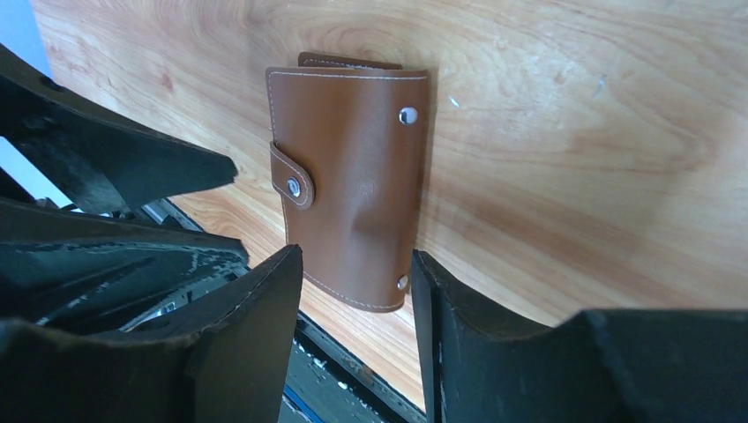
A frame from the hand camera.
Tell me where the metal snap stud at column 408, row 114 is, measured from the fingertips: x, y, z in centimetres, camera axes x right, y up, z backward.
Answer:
(2.0, 5.2, 1.4)
